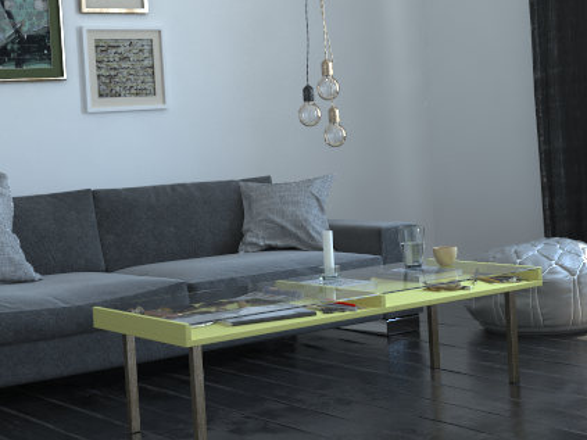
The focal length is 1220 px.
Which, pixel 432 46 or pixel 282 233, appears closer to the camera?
pixel 282 233

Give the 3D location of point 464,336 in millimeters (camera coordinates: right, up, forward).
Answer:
(733, -498, 5238)

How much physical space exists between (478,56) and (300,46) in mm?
969

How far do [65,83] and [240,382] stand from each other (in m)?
1.89

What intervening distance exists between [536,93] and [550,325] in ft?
4.73

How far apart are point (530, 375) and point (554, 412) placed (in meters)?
0.57

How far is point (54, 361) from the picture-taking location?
4.50 metres

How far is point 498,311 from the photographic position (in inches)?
203

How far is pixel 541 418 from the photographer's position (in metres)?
3.73

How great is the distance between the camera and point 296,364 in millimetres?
4873

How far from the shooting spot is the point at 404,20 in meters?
6.84

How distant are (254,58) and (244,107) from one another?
0.85 feet

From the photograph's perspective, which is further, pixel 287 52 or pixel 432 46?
pixel 432 46

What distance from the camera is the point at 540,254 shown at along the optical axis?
16.9 ft

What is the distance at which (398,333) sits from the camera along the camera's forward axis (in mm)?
5410

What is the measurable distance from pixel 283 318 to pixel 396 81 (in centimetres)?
336

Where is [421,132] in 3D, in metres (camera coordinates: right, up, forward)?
(0.73, 0.50, 6.93)

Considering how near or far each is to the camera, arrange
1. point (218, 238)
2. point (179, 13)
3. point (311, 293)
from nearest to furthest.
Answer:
point (218, 238)
point (179, 13)
point (311, 293)

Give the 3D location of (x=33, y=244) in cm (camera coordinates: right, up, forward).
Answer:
(-108, -10, 519)

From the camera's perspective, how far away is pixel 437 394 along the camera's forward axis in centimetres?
415

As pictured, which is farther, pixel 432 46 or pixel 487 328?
pixel 432 46

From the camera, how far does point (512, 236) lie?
646 cm

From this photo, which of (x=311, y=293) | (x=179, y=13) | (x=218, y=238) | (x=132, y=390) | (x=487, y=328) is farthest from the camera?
(x=311, y=293)
